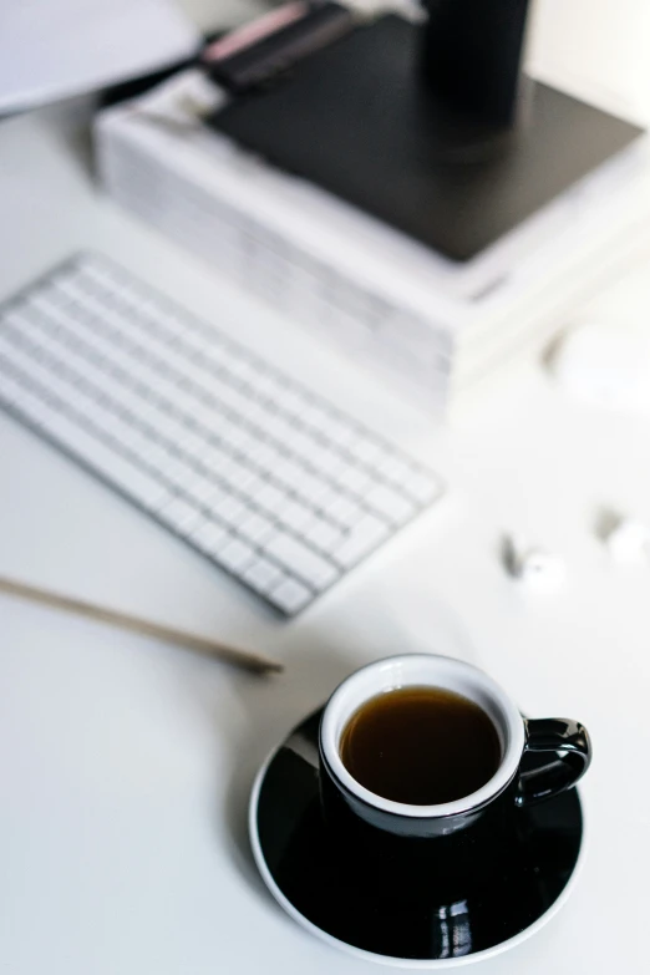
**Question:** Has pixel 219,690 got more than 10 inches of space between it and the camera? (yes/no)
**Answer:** yes

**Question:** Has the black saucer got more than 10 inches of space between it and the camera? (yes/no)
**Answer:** yes

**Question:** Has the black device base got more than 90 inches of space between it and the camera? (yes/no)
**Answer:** no

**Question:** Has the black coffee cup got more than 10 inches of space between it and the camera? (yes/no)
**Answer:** yes

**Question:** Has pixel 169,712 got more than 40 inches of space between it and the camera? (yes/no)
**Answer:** no

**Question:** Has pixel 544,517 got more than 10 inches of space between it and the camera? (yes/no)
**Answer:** yes

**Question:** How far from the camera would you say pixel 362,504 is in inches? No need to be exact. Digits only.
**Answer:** 33

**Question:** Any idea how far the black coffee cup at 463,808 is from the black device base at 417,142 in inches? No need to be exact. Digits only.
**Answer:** 17

